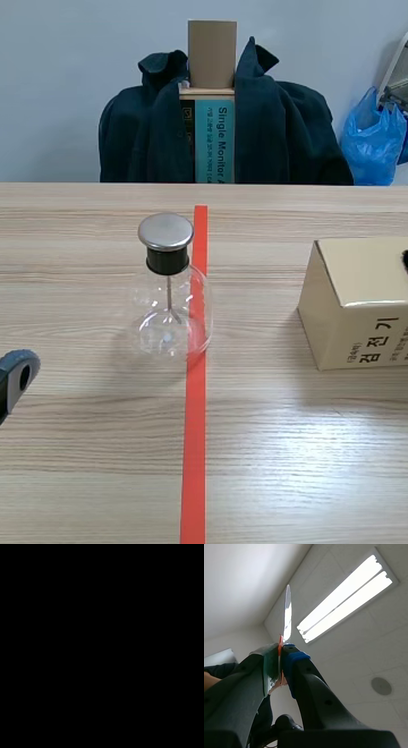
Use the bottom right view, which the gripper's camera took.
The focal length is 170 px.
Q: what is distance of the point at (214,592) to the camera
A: 1.35 m
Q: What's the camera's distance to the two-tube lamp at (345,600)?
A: 1.47 m
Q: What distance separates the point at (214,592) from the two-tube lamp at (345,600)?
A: 1.12 m
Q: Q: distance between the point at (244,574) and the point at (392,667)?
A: 1.48 m
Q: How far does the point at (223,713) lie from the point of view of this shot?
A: 0.06 m
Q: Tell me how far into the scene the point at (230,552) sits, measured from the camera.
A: 1.08 m
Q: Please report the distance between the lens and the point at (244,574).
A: 1.35 m
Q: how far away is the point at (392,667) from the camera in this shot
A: 1.44 m
